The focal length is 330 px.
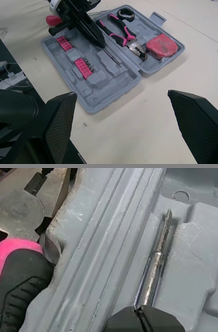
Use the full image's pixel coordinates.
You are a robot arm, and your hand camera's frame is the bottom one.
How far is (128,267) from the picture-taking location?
4.85 inches

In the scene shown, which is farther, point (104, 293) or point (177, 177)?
point (177, 177)

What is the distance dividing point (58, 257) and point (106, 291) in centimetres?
2.2

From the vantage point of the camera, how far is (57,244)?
121 mm

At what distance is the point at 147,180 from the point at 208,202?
33 mm

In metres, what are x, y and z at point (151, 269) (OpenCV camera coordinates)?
(0.016, 0.007, 0.124)

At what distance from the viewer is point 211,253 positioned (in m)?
0.128

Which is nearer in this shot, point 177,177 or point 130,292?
point 130,292

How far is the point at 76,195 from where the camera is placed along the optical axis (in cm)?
13.7

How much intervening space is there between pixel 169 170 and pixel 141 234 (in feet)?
0.145

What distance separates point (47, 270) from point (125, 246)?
1.21 inches

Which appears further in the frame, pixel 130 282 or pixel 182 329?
pixel 130 282

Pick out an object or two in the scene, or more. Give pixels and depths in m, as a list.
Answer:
- hinge (88, 288): 0.111 m
- thin metal shaft (156, 259): 0.127 m

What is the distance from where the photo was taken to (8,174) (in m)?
0.141

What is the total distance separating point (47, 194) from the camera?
136 millimetres

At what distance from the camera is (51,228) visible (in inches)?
4.90

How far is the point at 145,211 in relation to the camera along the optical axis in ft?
0.437

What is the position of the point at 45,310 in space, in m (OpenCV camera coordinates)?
(-0.021, 0.019, 0.104)
